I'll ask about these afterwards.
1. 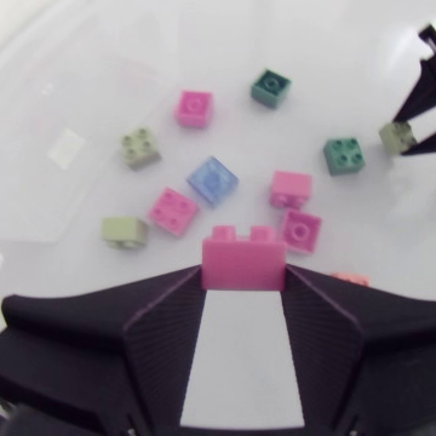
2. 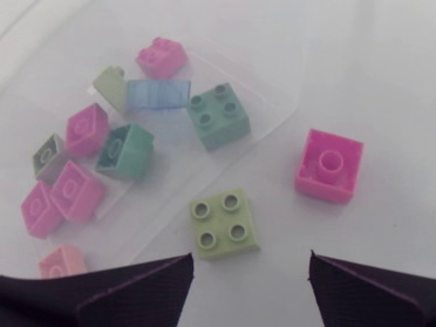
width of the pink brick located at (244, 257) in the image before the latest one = 2.0 cm
